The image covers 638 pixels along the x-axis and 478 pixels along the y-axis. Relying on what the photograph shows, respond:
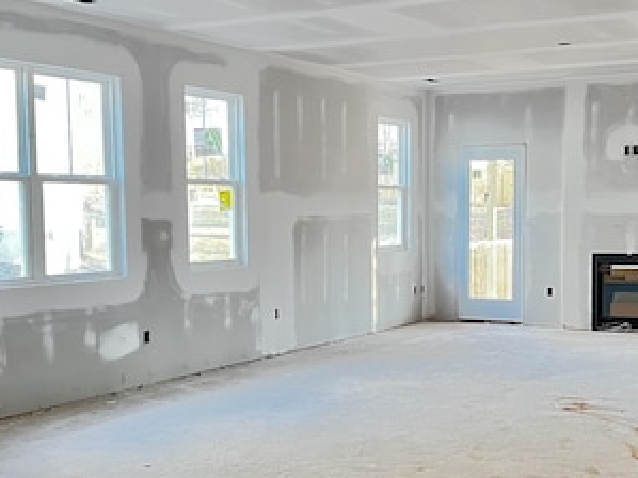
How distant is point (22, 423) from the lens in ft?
19.0

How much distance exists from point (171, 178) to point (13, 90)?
1.44 meters

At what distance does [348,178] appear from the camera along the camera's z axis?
9327mm

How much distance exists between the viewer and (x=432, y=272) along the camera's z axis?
10.8 meters

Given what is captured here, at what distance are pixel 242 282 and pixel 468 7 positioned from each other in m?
3.03

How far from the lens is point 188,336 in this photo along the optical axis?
7358 millimetres

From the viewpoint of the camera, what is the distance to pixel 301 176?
8.63 metres

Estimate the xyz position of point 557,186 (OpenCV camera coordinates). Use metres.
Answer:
(2.60, -0.57, 10.02)

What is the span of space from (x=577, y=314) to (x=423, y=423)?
490cm

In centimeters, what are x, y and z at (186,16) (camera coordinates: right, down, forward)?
(-89, -150, 649)

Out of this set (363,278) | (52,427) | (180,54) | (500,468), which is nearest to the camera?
(500,468)

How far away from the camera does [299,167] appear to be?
8601mm

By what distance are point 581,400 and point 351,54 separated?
12.1 ft

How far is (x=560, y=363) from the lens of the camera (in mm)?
7549

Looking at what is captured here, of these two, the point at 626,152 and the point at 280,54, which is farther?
the point at 626,152

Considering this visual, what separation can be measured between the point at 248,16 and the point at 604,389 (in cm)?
357

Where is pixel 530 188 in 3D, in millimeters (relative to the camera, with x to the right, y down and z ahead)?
(2333, -553, 10190)

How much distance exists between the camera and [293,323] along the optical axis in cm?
855

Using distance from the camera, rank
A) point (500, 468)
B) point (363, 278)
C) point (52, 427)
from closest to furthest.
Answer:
1. point (500, 468)
2. point (52, 427)
3. point (363, 278)

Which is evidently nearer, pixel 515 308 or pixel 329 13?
pixel 329 13

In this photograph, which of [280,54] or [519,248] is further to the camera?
[519,248]

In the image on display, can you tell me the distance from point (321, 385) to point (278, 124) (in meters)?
2.60

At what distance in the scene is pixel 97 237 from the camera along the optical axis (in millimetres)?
6688
